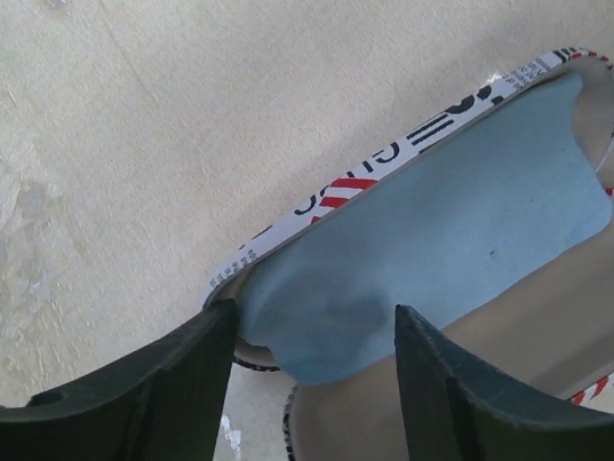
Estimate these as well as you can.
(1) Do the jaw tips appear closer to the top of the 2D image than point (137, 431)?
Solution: yes
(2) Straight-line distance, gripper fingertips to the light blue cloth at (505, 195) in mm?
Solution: 74
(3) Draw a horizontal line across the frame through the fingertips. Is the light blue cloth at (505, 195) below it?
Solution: no
